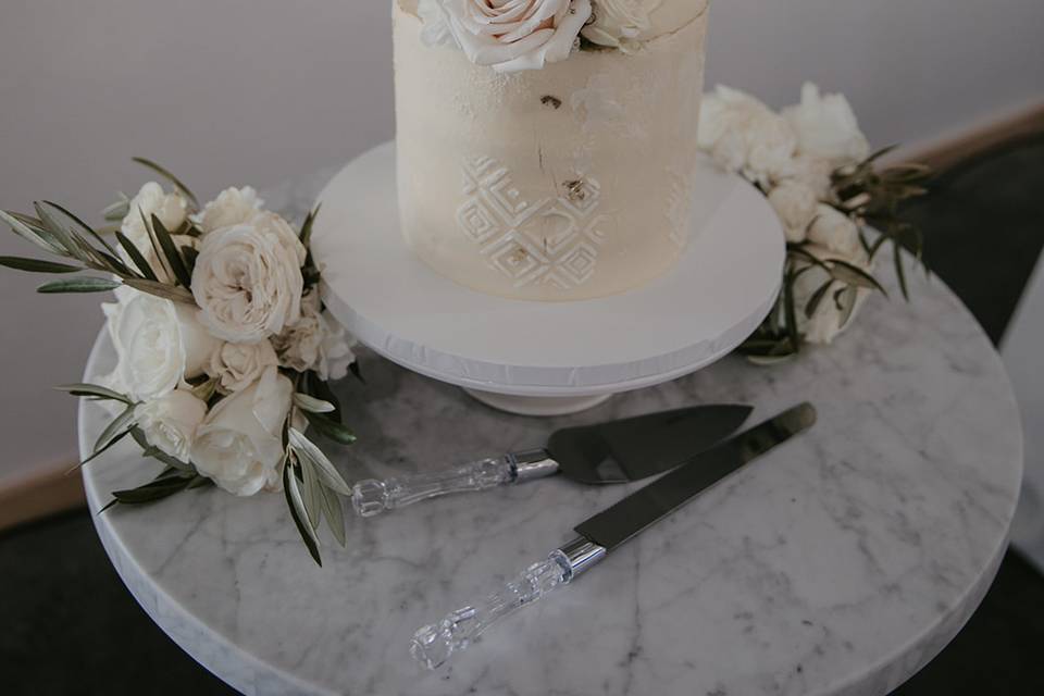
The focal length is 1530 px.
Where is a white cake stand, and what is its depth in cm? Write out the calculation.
Location: (547, 332)
Endpoints: (325, 293), (766, 309)
Span in the image = sqrt((766 - 325)^2 + (309 - 293)^2) = 441 px
Actual span: about 26.0 cm
Depth = focal length * actual span / span in the image = 1530 * 26.0 / 441 = 90.2 cm
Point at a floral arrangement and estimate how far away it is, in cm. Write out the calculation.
Location: (815, 208)
Endpoints: (786, 108), (847, 325)
Span in the image = sqrt((847 - 786)^2 + (325 - 108)^2) = 225 px
Actual span: about 15.7 cm
Depth = focal length * actual span / span in the image = 1530 * 15.7 / 225 = 106.8 cm
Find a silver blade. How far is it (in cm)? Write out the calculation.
Location: (691, 480)
Endpoints: (586, 538), (812, 408)
Span in the image = sqrt((812 - 586)^2 + (538 - 408)^2) = 261 px
Actual span: about 16.0 cm
Depth = focal length * actual span / span in the image = 1530 * 16.0 / 261 = 93.8 cm
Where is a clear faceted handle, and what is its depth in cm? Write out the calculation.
Location: (451, 482)
Endpoints: (351, 501), (554, 460)
Span in the image = sqrt((554 - 351)^2 + (501 - 460)^2) = 207 px
Actual span: about 12.7 cm
Depth = focal length * actual span / span in the image = 1530 * 12.7 / 207 = 93.9 cm
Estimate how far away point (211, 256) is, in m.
0.888
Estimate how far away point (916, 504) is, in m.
0.936
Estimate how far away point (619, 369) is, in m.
0.863
